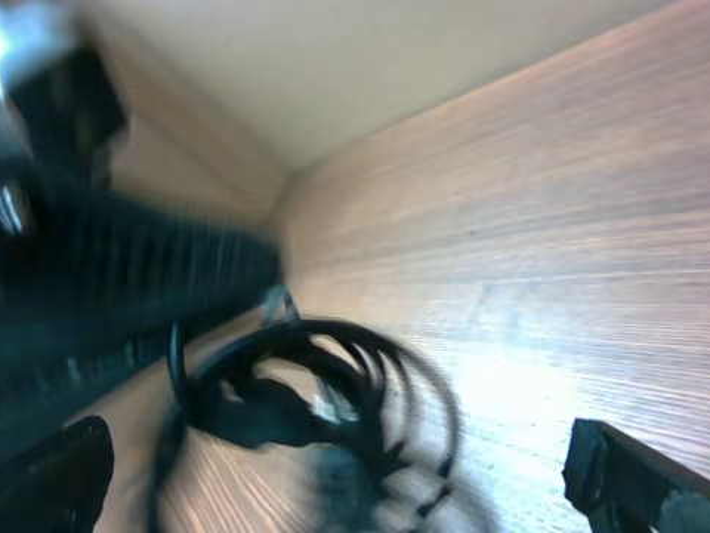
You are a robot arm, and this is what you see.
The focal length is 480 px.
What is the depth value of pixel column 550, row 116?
About 17.5 inches.

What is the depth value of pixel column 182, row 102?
About 33.5 inches.

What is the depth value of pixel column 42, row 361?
About 3.9 inches.

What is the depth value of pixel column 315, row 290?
About 23.7 inches.

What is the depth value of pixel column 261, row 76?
About 30.2 inches.

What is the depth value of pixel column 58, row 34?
About 6.2 inches.

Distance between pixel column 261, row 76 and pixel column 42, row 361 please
About 29.5 inches.

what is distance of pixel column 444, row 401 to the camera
About 13.6 inches.

